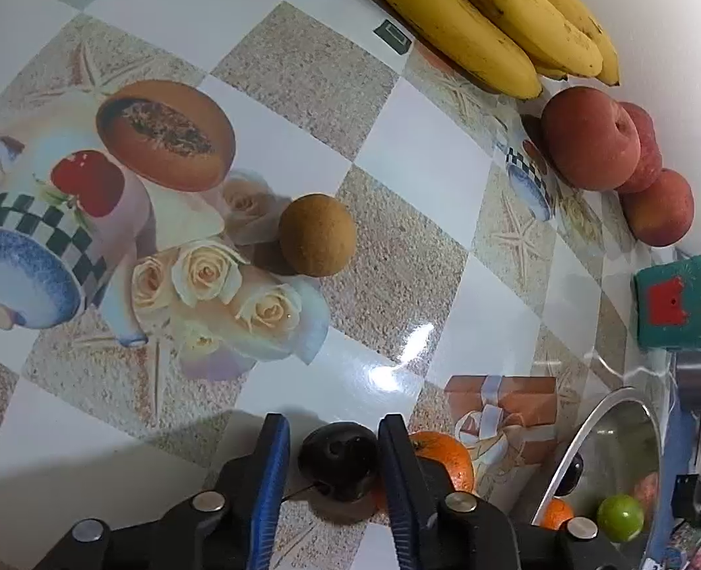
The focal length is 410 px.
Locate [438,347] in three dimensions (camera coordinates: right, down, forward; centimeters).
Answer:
(3.7, 2.5, 16.4)

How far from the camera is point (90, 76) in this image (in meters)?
0.110

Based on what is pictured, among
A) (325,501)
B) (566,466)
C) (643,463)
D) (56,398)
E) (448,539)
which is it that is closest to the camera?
(448,539)

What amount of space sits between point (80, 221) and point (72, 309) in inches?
1.07

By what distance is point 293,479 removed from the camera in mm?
125

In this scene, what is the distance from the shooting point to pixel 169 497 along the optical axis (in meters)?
0.103

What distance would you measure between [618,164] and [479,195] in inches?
4.61

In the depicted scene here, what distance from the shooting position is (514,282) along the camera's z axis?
19.6 centimetres

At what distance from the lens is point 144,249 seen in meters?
0.114

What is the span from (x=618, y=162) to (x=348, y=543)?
0.859ft

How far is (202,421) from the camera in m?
0.114

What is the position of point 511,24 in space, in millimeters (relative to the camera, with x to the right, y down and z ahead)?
(91, -148, 181)

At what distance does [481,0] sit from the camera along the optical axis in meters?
0.176

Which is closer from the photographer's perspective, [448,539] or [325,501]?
[448,539]

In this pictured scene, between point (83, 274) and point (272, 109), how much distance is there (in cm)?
9.0

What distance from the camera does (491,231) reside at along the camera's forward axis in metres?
0.191

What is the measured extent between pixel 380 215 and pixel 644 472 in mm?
296

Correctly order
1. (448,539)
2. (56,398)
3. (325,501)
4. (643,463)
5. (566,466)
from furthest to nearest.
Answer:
(643,463) > (566,466) > (325,501) > (56,398) > (448,539)

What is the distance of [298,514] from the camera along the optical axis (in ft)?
0.404

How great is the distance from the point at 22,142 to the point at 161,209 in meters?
0.058

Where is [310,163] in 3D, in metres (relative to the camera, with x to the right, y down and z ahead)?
(-0.015, -0.045, 0.147)

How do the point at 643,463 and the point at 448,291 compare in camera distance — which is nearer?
the point at 448,291

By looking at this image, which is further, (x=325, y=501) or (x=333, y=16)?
(x=333, y=16)
